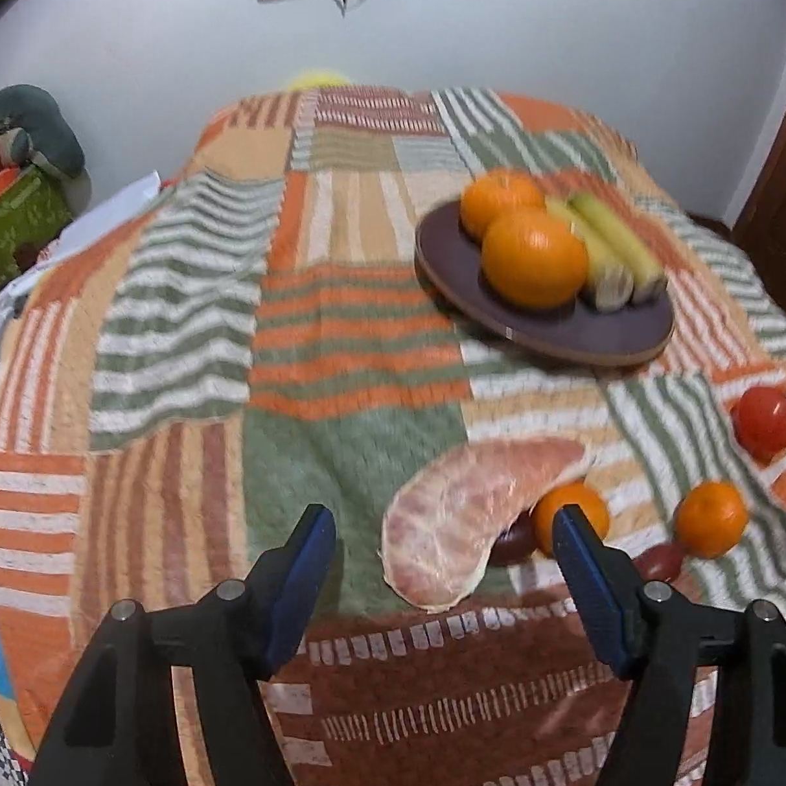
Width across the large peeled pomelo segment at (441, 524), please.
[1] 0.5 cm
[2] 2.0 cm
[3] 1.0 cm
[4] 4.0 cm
[4] 4.0 cm
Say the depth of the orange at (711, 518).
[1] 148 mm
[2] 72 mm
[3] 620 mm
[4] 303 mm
[1] 148 mm
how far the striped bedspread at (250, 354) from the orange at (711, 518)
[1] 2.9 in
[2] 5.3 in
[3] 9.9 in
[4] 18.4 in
[3] 9.9 in
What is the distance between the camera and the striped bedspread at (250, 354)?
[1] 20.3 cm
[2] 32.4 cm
[1] 20.3 cm
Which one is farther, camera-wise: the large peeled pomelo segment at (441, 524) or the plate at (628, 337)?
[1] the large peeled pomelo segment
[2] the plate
[2] the plate
